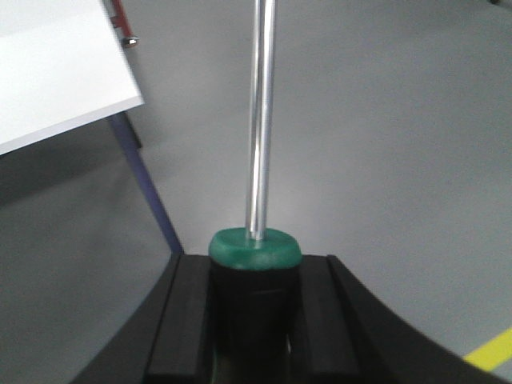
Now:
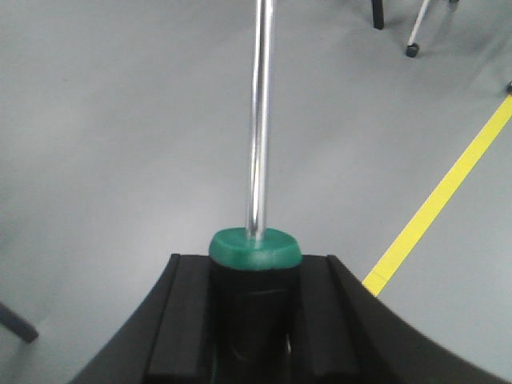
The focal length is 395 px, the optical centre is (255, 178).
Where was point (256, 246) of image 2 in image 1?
moved
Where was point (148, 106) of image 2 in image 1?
[320, 85]
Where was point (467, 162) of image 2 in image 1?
out of view
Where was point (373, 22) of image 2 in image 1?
out of view
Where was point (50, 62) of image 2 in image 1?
[240, 23]
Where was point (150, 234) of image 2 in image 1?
[298, 206]
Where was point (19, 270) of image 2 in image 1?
[180, 199]
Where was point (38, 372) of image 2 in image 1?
hidden
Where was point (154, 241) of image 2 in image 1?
[300, 213]
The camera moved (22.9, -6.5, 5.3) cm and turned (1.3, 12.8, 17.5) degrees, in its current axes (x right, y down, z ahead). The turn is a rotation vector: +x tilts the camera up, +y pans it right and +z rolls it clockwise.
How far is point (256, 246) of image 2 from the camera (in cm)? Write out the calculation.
Same point in image 1: it moved, so can't triangulate
Estimated depth ≈ 10.4 cm
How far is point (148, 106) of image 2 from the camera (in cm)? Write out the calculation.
Same point in image 1: (320, 85)
Lens distortion: small
Corrected for the turn = (320, 85) rotated by (-1.3, -12.8, -17.5) degrees = (203, 93)
Parallax in x = 203 - 148 = 55 px
Pixels from centre = 203 - 255 = -52 px
Depth = (focal length * move right - pixels from centre * move ahead) / parallax = (395 * 22.9 - (-52) * 5.3) / 55 = (9045.5 - (-275.6)) / 55 = 9321.1 / 55 = 169.5 cm
